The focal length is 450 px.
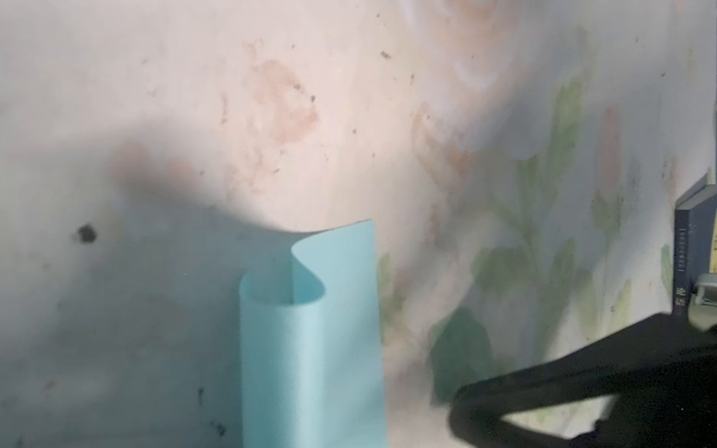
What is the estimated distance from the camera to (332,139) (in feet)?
0.36

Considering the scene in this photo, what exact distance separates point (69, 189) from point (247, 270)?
0.04 meters

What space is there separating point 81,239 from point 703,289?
46.2 cm

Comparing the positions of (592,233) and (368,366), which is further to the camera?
(592,233)

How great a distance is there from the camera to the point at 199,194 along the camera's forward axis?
83 millimetres

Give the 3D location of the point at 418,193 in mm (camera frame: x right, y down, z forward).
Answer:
(16, -8, 138)

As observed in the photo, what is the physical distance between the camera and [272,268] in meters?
0.10

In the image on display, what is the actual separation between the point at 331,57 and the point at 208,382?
74 millimetres

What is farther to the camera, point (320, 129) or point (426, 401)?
point (426, 401)

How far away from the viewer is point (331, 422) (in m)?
0.12

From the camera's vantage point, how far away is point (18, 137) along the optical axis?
0.06 meters

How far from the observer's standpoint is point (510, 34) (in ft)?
0.57

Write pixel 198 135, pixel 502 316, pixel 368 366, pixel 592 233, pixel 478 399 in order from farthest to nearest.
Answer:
pixel 592 233, pixel 502 316, pixel 478 399, pixel 368 366, pixel 198 135

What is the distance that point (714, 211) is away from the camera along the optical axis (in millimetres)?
465

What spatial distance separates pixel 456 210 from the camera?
0.15m

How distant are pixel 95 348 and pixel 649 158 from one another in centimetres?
35.6

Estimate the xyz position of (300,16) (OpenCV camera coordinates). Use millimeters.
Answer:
(-14, -44, 99)

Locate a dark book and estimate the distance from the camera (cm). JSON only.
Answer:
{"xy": [700, 233], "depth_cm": 42.6}

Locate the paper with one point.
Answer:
(310, 363)
